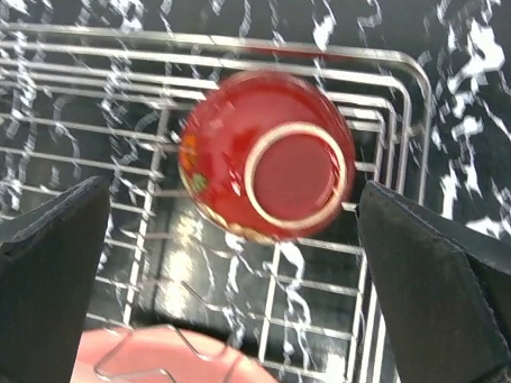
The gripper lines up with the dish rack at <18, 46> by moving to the left.
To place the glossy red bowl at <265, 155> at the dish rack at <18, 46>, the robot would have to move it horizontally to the left in the image.
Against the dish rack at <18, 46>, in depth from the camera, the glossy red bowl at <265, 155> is closer.
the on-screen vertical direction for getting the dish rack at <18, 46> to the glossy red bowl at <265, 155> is down
